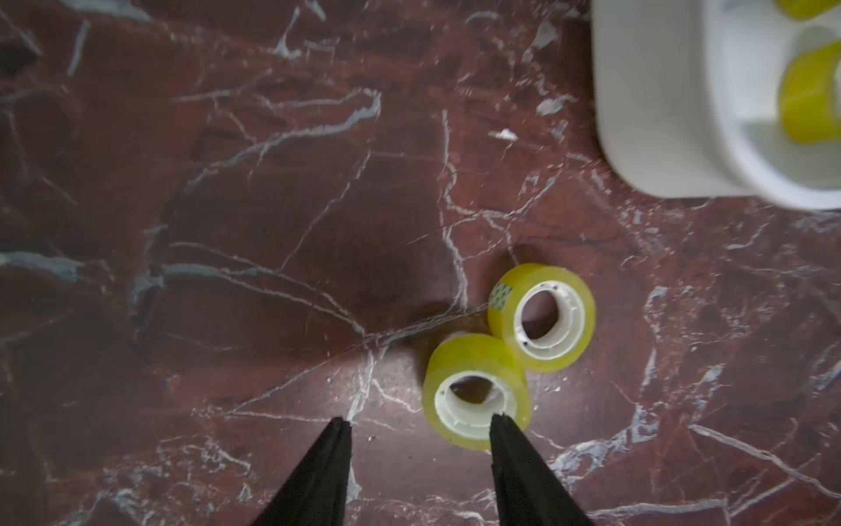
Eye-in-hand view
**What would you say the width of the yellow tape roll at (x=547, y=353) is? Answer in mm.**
51 millimeters.

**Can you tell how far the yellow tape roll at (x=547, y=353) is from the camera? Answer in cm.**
14.3 centimeters.

